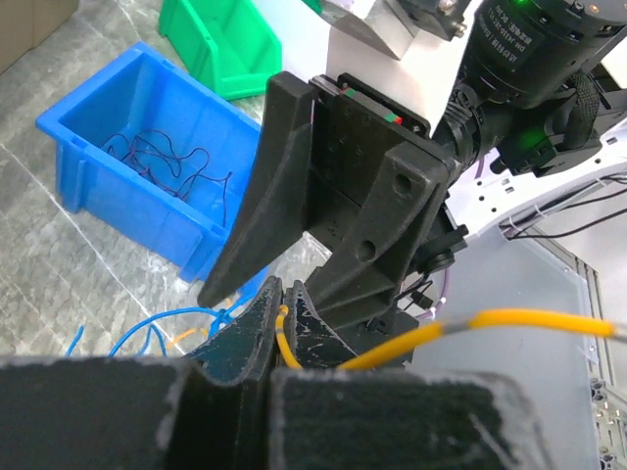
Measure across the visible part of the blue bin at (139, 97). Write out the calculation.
Physical size: about 17.4 cm
Opposite edges: (107, 223), (193, 79)
Size in the image = sqrt((193 - 107)^2 + (223 - 79)^2) = 168 px
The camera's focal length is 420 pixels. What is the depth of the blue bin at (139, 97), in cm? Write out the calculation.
Distance = focal length * physical size / size in the image = 420 * 17.4 / 168 = 43.5 cm
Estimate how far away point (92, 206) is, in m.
0.424
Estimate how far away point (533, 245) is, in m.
0.849
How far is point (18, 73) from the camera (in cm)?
47.3
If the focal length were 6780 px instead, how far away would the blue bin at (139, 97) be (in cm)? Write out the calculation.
Distance = focal length * physical size / size in the image = 6780 * 17.4 / 168 = 702.2 cm
